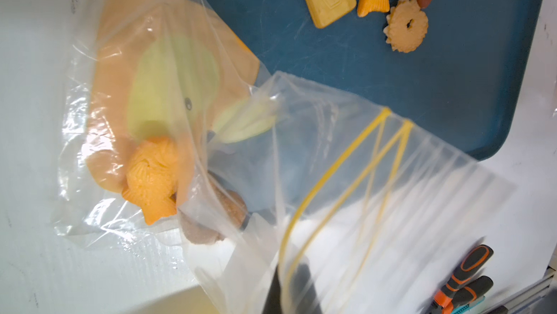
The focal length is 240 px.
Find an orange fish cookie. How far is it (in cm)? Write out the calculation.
Location: (152, 179)
Edges: (147, 224), (153, 136)
Size in pixels = √((153 − 147)² + (224 − 136)²) = 88 px
Physical size ≈ 5.8 cm
Depth = focal length × physical size / size in pixels = 240 × 5.8 / 88 = 15.8 cm
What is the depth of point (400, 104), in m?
0.234
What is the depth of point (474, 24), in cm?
24.3
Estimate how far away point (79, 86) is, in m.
0.139
